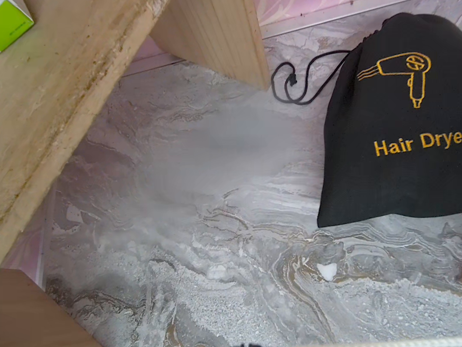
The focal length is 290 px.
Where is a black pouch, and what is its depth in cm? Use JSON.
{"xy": [429, 144], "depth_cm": 26.7}
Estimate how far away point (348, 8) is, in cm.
41.3
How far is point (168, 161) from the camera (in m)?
0.407
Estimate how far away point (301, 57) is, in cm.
40.2
